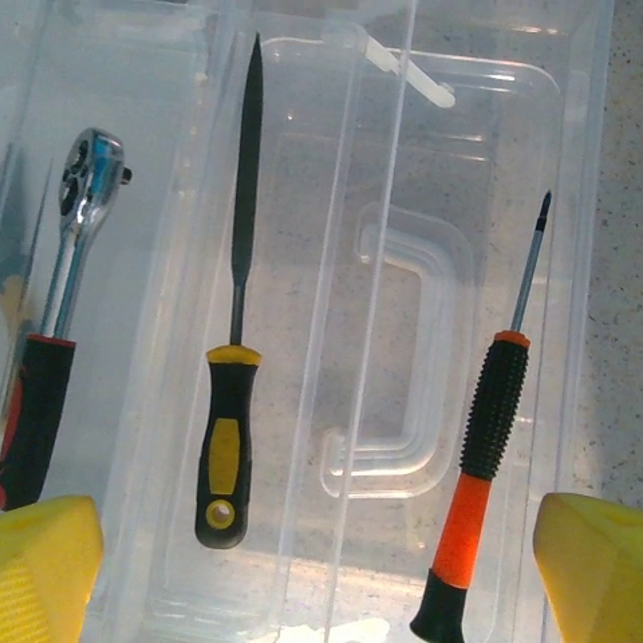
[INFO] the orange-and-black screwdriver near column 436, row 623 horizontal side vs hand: right
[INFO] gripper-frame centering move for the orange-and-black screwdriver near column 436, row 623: right by 4 centimeters, down by 7 centimeters
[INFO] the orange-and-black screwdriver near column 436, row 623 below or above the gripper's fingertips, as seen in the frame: below
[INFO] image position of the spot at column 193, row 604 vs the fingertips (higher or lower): lower
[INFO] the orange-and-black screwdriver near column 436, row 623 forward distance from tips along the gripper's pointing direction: 3 centimeters
